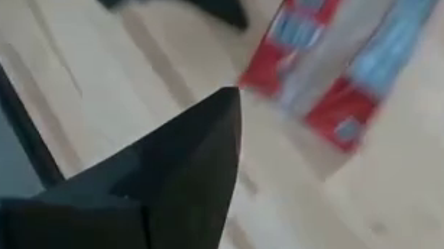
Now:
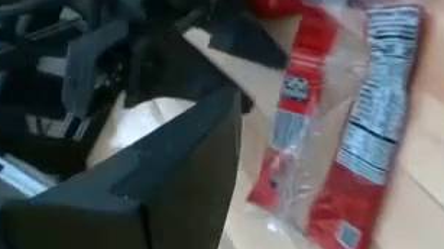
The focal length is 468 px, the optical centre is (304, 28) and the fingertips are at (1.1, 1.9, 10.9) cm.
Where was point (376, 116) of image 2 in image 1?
[389, 45]
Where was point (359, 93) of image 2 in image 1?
[379, 22]
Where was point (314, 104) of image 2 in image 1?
[329, 17]
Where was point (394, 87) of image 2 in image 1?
[409, 25]
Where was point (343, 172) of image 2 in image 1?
[349, 82]
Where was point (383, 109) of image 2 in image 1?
[396, 40]
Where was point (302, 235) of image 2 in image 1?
[298, 123]
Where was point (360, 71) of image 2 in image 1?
[385, 3]
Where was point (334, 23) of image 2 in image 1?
out of view
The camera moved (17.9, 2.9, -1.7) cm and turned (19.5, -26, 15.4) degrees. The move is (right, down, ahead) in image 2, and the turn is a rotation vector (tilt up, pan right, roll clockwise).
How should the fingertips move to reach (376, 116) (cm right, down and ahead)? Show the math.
Same point in image 1: (389, 45)
Lens distortion: small
Corrected for the turn = (389, 45) rotated by (-19.5, 26, -15.4) degrees = (693, 171)
Parallax in x = 693 − 376 = 317 px
Pixels from centre = 693 − 304 = 389 px
Depth = (focal length × move right − pixels from centre × move ahead) / parallax = (468 × 17.9 − 389 × (-1.7)) / 317 = (8377.2 − (-661.3)) / 317 = 9038.5 / 317 = 28.5 cm
Right of the camera = (x − centre x) × depth / focal length = (376 − 304) × 28.5 / 468 = 4.4 cm
Down from the camera = (y − centre y) × depth / focal length = (116 − 28) × 28.5 / 468 = 5.4 cm
From the fingertips = (right, down, depth) − fingertips = (4.4, 5.4, 28.5) − (1.1, 1.9, 10.9) = (3.3, 3.5, 17.6) cm
Between the fingers? no
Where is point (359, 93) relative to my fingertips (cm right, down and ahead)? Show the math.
Same point in image 1: (379, 22)
Lens distortion: small
Corrected for the turn = (379, 22) rotated by (-19.5, 26, -15.4) degrees = (663, 144)
Parallax in x = 663 − 359 = 304 px
Pixels from centre = 663 − 304 = 359 px
Depth = (focal length × move right − pixels from centre × move ahead) / parallax = (468 × 17.9 − 359 × (-1.7)) / 304 = (8377.2 − (-610.3)) / 304 = 8987.5 / 304 = 29.6 cm
Right of the camera = (x − centre x) × depth / focal length = (359 − 304) × 29.6 / 468 = 3.5 cm
Down from the camera = (y − centre y) × depth / focal length = (93 − 28) × 29.6 / 468 = 4.1 cm
From the fingertips = (right, down, depth) − fingertips = (3.5, 4.1, 29.6) − (1.1, 1.9, 10.9) = (2.4, 2.2, 18.7) cm
Between the fingers? no
